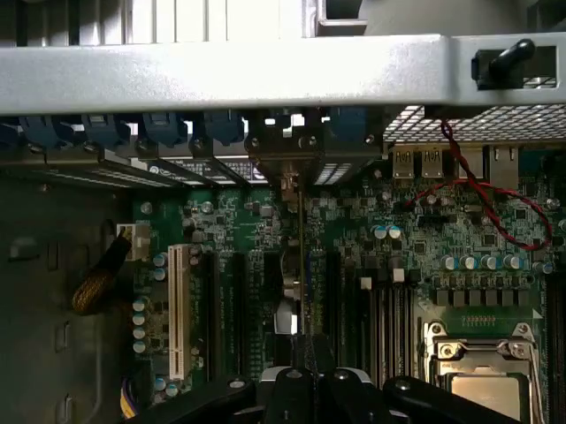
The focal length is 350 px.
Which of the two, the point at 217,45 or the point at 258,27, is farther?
the point at 258,27

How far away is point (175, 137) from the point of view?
0.381 feet

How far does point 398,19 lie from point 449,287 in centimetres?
19.1

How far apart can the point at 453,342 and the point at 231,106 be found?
217 mm

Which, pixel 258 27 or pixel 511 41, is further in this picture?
pixel 258 27

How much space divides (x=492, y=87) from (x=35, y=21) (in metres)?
0.32

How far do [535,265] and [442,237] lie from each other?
2.49 inches

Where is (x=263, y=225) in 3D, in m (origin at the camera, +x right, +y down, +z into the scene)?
(-0.012, 0.006, 0.236)

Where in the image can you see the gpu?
[302, 256]

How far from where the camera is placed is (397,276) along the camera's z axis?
213 mm

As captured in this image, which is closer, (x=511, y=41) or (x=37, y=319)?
(x=511, y=41)

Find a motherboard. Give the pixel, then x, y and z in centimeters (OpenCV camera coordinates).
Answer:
[415, 266], at (8.8, 3.3, 23.1)

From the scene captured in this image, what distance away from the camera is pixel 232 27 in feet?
0.84

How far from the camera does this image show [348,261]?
233 millimetres

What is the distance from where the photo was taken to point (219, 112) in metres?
0.11

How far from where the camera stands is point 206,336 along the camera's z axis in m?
0.23

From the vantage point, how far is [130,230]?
0.702 feet

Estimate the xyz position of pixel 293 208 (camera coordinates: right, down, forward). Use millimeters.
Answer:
(7, -5, 233)

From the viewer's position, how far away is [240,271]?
0.747ft
